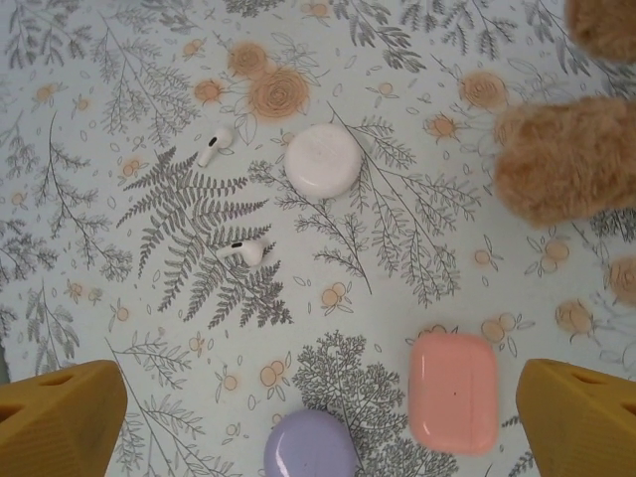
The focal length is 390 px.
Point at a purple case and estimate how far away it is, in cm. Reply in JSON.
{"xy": [311, 445], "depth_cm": 20.9}
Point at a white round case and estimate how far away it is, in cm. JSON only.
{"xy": [323, 160], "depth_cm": 24.6}
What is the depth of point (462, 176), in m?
0.248
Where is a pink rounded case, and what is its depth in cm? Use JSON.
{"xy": [453, 392], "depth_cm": 19.9}
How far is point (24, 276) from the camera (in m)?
0.281
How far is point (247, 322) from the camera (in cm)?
24.6
